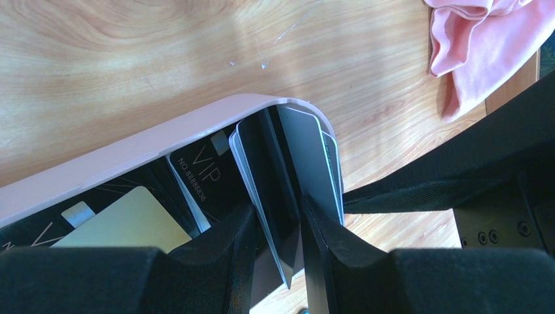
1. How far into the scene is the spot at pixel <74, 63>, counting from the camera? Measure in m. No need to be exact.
0.11 meters
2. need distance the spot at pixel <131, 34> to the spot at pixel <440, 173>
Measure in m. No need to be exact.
0.14 meters
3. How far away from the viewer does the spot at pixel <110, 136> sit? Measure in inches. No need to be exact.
5 inches
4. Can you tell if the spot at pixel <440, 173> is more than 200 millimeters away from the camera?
no
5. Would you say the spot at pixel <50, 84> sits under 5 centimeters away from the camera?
no
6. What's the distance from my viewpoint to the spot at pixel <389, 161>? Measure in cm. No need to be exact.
26 centimeters
